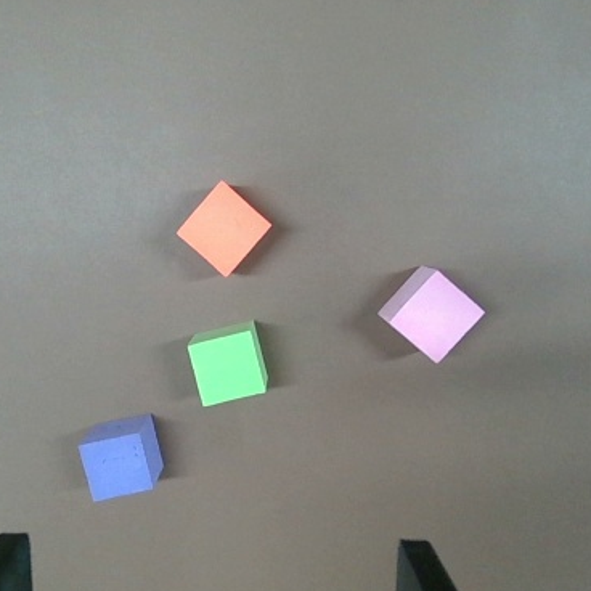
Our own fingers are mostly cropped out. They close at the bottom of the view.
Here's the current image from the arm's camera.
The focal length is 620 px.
Operator: sideways offset the purple block seen at (429, 312) vs gripper
Report lengths in centimetres. Number only. Count right as positive.
Robot: +16.7
Operator: In the hand cam, gripper up or down to aim squarely at the purple block seen at (429, 312)?
Robot: up
Operator: What's the approach-axis offset to the green block seen at (228, 368) from the fingertips? Report lengths in centimetres. Number only.
Robot: 41.1
Operator: Does the TCP fall short of the purple block seen at (429, 312) after 17 centimeters along its heading?
Robot: yep
Operator: Robot, is the orange block seen at (225, 225) under 93 centimeters from your finger tips?
Robot: yep
